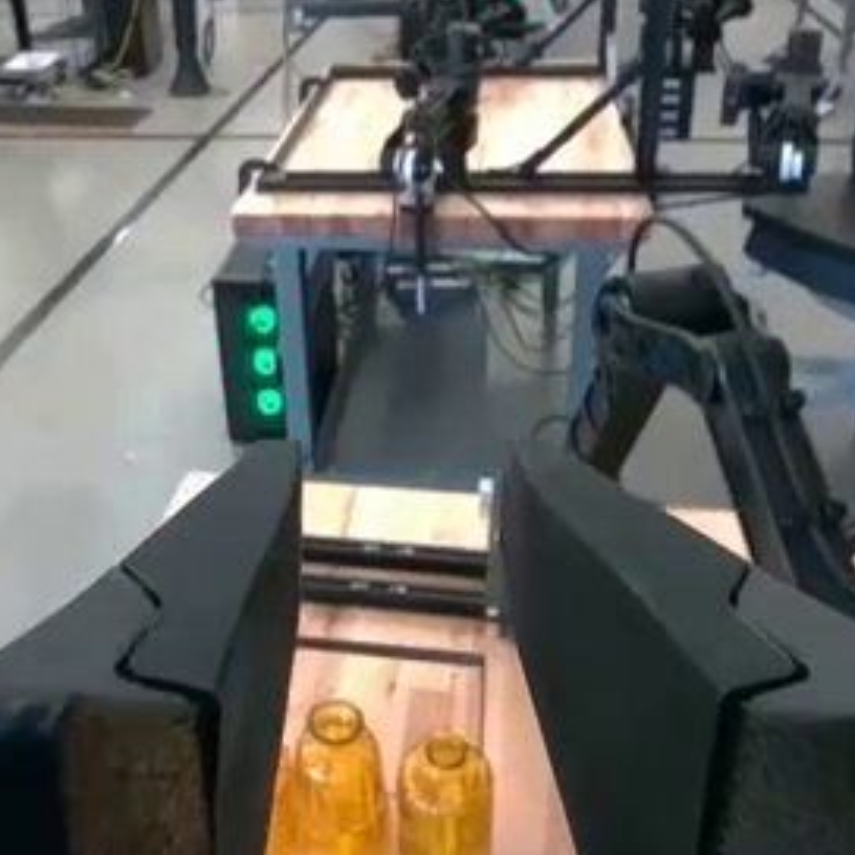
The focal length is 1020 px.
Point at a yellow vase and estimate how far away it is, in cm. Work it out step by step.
Pixel: (444, 774)
Edges: (400, 798), (491, 798)
Size in pixels = 491 - 400 = 91 px
Physical size ~ 5.7 cm
Depth = focal length * physical size / size in pixels = 1020 * 5.7 / 91 = 63.9 cm
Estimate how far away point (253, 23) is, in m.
6.83
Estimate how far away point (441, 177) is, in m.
1.94
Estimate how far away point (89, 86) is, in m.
6.46
